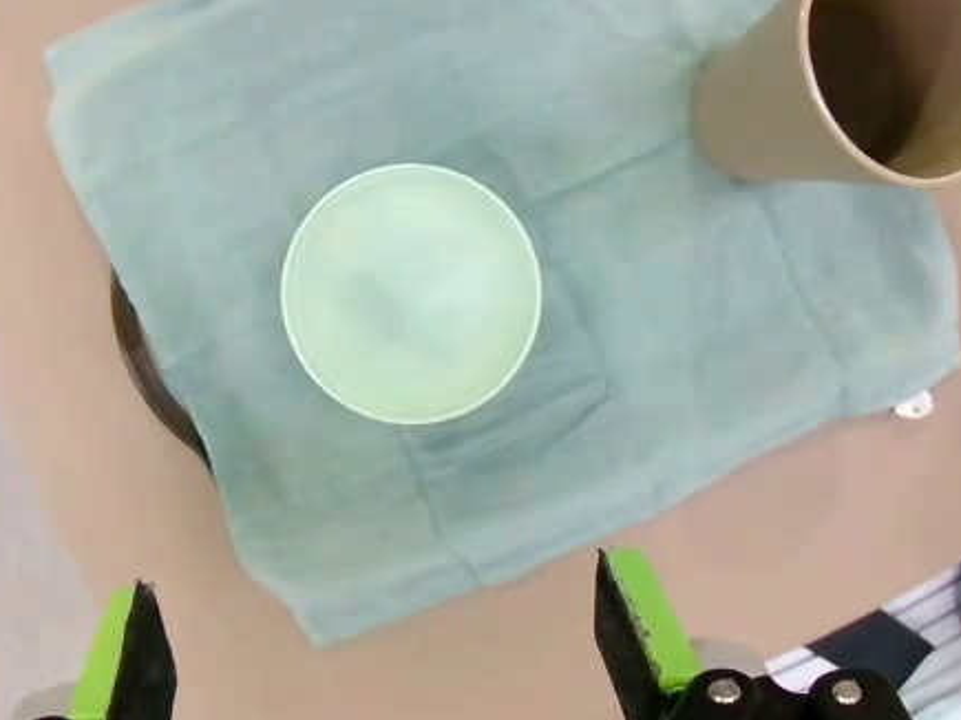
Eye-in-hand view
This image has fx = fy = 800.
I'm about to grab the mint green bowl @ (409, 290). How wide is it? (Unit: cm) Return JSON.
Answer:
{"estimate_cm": 11.6}
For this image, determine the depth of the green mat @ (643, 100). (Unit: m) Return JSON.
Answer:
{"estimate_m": 0.381}
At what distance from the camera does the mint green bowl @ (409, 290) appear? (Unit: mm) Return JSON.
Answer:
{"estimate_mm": 393}
